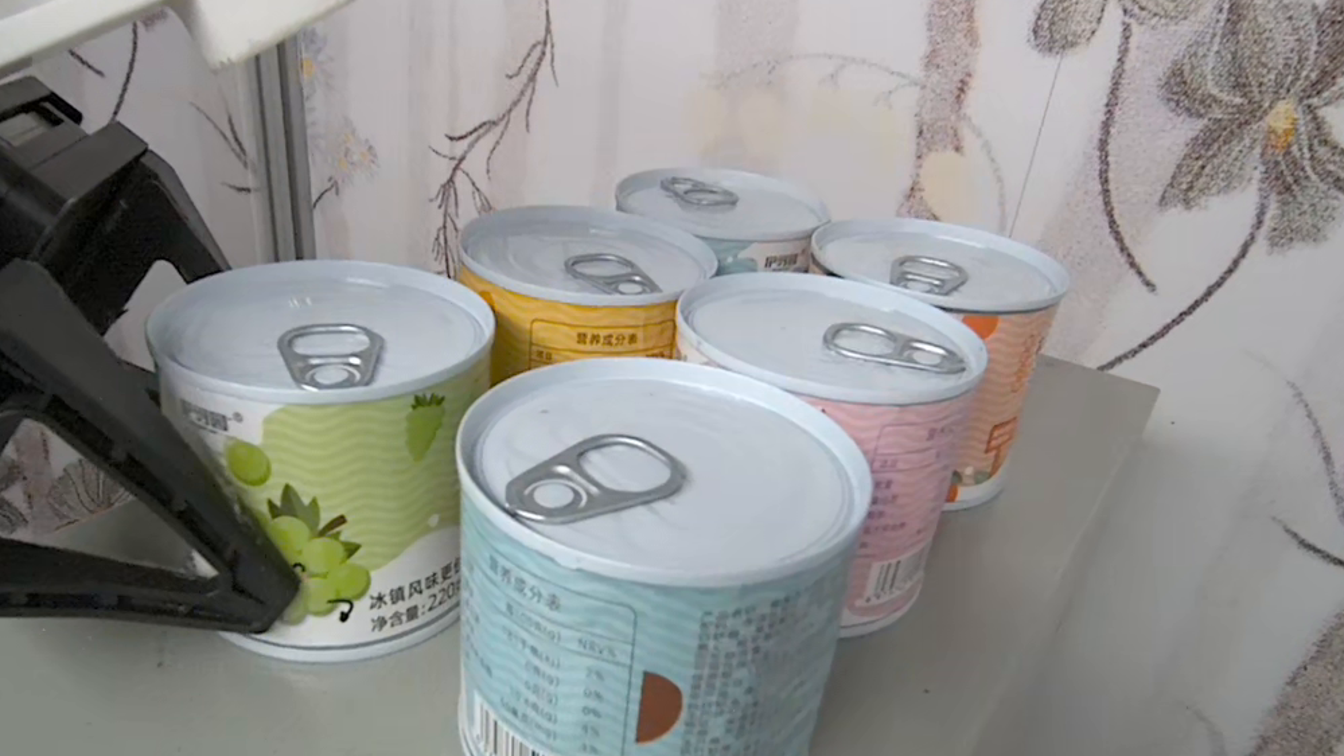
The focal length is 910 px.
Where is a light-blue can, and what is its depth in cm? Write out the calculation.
Pixel: (661, 498)
Endpoints: (463, 611), (840, 611)
Size in pixels = 840 - 463 = 377 px
Physical size ≈ 6.5 cm
Distance = focal length × physical size / size in pixels = 910 × 6.5 / 377 = 15.7 cm
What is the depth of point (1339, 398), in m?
0.420
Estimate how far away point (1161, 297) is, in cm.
45.2
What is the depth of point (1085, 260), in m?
0.469
